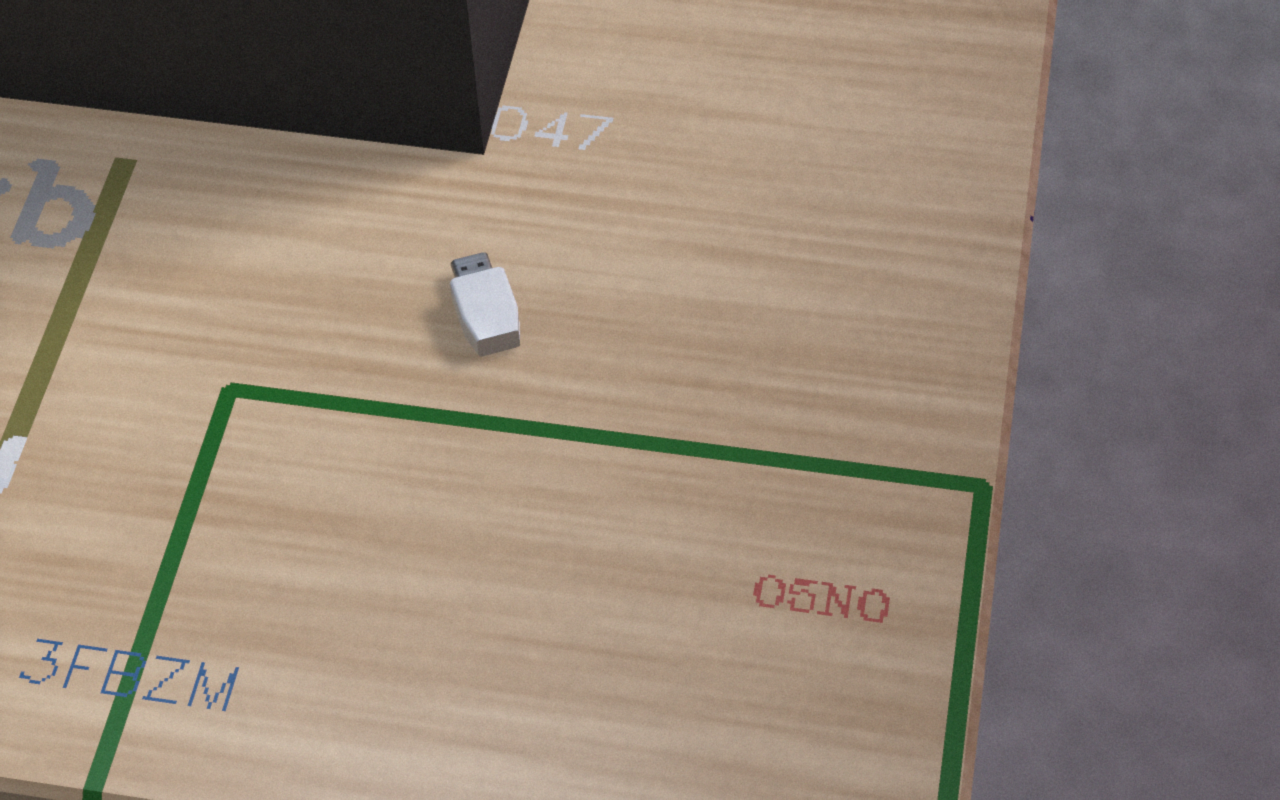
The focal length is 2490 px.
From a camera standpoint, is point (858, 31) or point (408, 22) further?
point (858, 31)

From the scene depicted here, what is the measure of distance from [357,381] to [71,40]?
0.105 metres

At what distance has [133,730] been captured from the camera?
0.467m

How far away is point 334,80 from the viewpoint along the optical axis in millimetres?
541

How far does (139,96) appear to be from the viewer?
21.95 inches

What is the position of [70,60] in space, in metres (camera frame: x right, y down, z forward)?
(-0.126, -0.075, 0.552)

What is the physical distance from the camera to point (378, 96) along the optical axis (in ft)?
1.781

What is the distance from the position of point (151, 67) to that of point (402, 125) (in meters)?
0.057

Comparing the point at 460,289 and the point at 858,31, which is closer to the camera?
the point at 460,289

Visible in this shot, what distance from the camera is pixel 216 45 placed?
539 millimetres

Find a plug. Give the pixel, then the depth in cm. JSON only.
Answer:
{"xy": [484, 305], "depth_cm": 51.7}

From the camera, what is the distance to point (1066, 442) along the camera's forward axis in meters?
1.463

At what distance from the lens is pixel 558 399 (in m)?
0.511

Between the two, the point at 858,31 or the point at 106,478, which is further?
the point at 858,31

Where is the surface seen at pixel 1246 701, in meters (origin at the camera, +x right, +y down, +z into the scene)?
(0.331, 0.164, 1.356)

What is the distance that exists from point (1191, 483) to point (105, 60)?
1003mm

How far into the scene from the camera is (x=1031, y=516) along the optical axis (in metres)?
1.432

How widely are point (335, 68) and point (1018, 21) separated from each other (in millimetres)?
158
